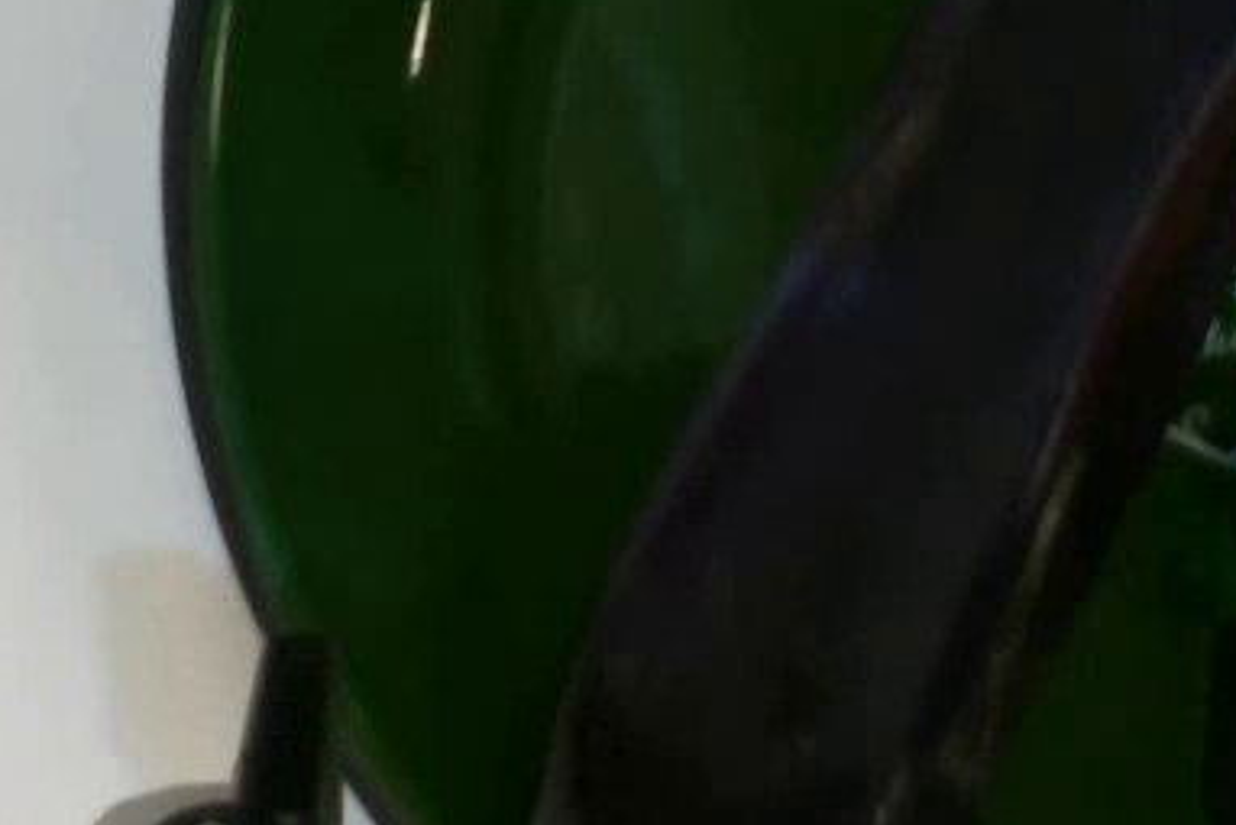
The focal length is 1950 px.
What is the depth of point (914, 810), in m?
0.188
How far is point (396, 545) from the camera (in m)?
0.229
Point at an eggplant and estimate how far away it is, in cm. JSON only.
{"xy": [849, 577], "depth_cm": 18.7}
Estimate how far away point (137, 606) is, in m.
0.259
